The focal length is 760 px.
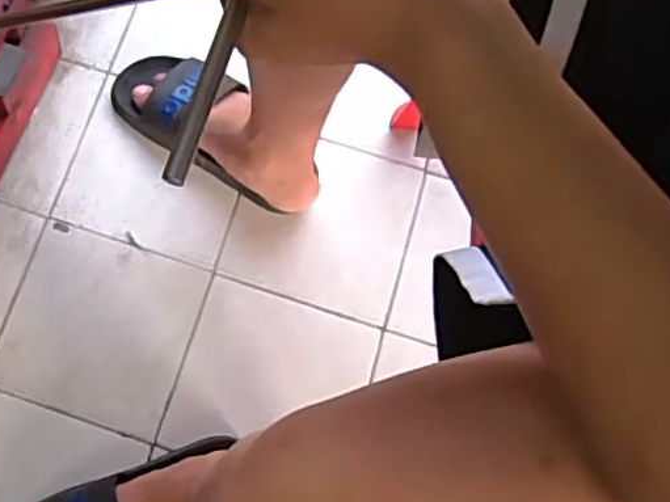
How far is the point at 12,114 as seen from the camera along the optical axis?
774 millimetres

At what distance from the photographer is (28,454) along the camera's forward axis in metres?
0.751

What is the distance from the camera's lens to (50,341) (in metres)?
0.783

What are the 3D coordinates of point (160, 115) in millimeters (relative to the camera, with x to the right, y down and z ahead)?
(-196, -152, 831)

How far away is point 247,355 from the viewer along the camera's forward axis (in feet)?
2.713

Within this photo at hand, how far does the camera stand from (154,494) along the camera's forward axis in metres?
0.684

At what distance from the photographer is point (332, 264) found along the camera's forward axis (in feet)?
2.874

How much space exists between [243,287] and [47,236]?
22.9cm

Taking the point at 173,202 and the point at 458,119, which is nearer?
the point at 458,119

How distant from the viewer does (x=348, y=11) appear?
27.9 centimetres

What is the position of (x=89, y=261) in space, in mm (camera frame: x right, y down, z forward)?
(-274, 12, 814)

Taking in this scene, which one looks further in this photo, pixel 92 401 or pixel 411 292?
pixel 411 292

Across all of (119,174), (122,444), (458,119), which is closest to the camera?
(458,119)

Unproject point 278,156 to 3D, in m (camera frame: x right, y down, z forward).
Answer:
(-0.060, -0.096, 0.777)

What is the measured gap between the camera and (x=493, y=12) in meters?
0.283

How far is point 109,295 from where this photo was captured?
81.1 centimetres

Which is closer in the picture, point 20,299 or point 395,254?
point 20,299

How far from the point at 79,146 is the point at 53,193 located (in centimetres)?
6.7

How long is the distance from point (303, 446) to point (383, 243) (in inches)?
23.82

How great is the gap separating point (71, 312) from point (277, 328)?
22.9 centimetres

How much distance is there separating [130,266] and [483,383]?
1.913ft

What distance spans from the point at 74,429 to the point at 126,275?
0.176 metres

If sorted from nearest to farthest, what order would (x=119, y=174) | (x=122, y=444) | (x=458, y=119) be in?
(x=458, y=119)
(x=122, y=444)
(x=119, y=174)
